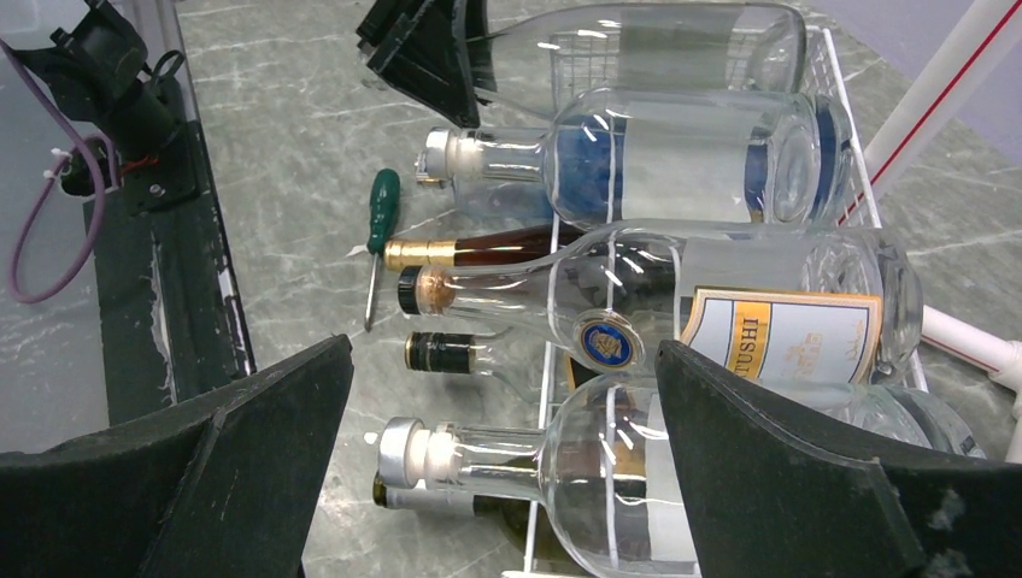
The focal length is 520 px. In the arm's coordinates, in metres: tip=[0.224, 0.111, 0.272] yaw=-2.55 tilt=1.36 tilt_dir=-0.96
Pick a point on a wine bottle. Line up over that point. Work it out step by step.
Wine bottle: pixel (793, 301)
Going straight down, the gripper lands at: (524, 437)
Offset right in the picture: about 0.122 m
Offset up in the picture: about 0.051 m
Picture right, in the arm's axes = (cos(yaw), sin(yaw)) = (cos(-2.55), sin(-2.55)) = (-0.830, -0.558)
Picture up, in the arm's axes = (-sin(yaw), cos(yaw)) = (0.558, -0.830)
Move = offset right * picture right + offset up * picture up = 0.122 * (-0.830, -0.558) + 0.051 * (0.558, -0.830) = (-0.073, -0.110) m
New position = tip + move = (0.224, 0.111) + (-0.073, -0.110) = (0.151, 0.001) m
Distance to move = sqrt((-0.073)^2 + (-0.110)^2) = 0.132 m
Lined up already (within 0.02 m)? 0.132 >= 0.02, so no
